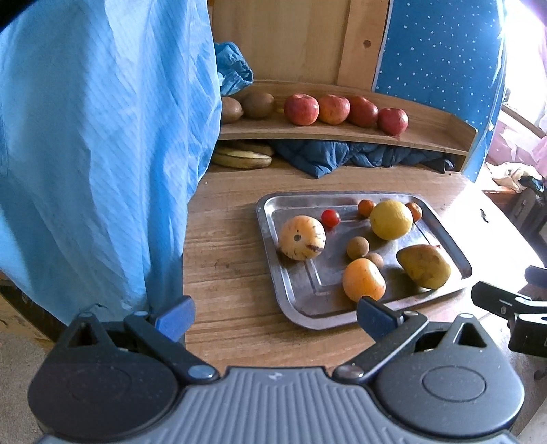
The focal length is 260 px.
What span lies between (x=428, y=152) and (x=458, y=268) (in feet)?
1.076

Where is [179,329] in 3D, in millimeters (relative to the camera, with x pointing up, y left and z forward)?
(-46, 47, 109)

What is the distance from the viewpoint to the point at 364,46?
1.273ft

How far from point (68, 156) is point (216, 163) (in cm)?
30.6

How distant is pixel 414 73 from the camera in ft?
1.415

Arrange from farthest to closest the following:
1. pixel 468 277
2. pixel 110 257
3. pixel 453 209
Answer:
pixel 453 209, pixel 468 277, pixel 110 257

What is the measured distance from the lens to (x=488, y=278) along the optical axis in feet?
1.080

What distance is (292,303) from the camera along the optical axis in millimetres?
266

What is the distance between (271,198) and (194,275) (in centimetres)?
15.4

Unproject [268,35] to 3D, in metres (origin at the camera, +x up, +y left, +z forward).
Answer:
(0.372, 0.015, 0.359)

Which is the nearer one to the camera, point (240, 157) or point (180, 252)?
point (180, 252)

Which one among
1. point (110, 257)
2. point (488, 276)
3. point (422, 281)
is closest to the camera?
point (110, 257)

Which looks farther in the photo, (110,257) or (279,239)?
(279,239)

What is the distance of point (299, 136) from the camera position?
41.3cm

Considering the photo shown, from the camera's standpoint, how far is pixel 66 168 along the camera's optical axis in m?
0.146

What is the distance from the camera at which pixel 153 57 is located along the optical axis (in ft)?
0.612

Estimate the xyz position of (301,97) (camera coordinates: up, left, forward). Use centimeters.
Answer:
(24.5, -4.4, 39.7)

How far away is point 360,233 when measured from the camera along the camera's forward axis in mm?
343

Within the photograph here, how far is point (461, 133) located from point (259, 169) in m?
0.573

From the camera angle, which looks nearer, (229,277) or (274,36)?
(229,277)

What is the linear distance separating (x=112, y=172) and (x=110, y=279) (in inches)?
4.76

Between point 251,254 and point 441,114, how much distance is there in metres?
0.632

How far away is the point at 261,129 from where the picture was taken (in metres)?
0.401
